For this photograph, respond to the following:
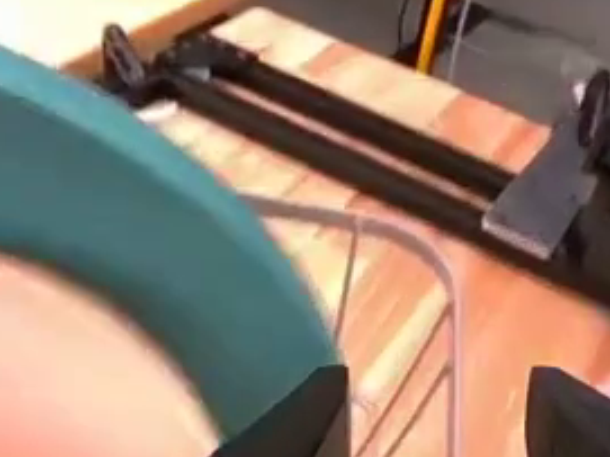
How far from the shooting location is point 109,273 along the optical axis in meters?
0.17

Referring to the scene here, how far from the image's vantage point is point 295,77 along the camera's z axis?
61.0 centimetres

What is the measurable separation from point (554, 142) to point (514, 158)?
0.03 m

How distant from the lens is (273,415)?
0.278 ft

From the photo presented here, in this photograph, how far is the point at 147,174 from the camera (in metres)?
0.15

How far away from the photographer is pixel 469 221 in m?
0.50

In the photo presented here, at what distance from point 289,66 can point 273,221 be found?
213mm

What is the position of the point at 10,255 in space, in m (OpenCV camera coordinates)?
(-0.067, 0.006, 0.170)

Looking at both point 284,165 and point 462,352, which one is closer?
point 462,352

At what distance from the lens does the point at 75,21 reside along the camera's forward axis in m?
0.69

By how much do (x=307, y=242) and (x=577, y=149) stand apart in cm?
23.6

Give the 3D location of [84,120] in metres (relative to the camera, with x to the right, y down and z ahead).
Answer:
(-0.043, -0.021, 0.146)

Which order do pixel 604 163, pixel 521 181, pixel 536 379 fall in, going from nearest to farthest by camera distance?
pixel 536 379 → pixel 604 163 → pixel 521 181

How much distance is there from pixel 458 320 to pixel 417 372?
0.05 metres

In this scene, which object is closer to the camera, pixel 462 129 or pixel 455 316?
pixel 455 316

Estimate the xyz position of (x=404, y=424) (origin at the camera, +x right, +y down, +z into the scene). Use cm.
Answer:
(5.4, 10.6, 38.6)

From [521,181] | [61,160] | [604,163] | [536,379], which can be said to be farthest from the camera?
[521,181]

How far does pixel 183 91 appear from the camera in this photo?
580 millimetres

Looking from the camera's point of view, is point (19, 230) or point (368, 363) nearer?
point (19, 230)

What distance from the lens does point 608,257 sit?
455 millimetres

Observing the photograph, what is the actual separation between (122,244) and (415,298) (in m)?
0.32

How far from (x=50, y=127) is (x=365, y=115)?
449mm

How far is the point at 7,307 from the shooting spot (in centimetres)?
17.0
